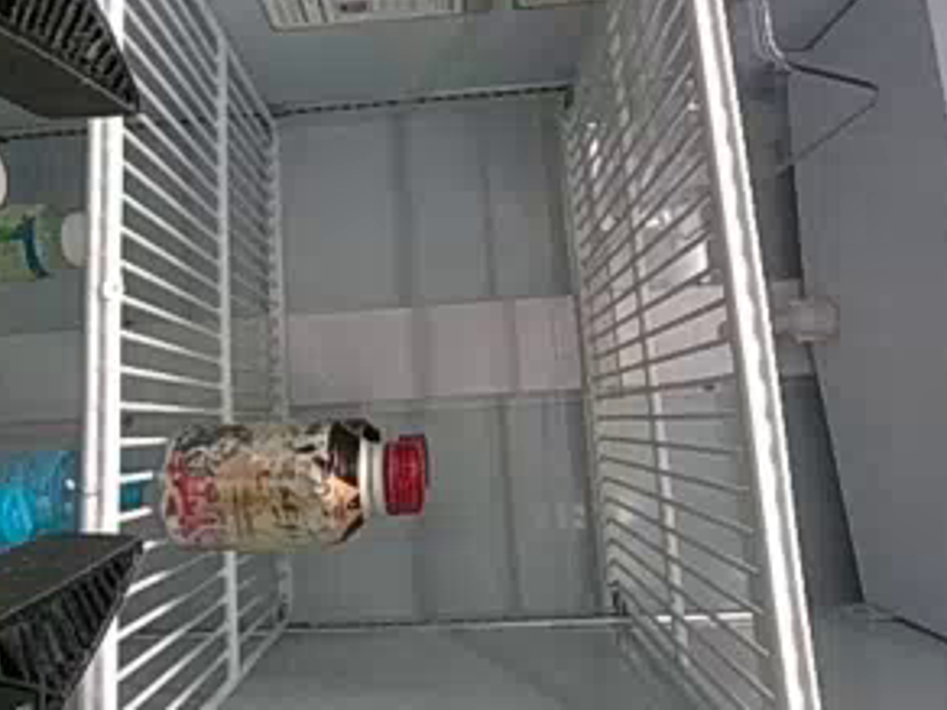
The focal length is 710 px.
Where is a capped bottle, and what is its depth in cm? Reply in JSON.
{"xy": [274, 487], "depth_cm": 34.3}
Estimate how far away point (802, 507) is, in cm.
60.7
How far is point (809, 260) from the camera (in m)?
0.61
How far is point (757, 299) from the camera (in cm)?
29.4
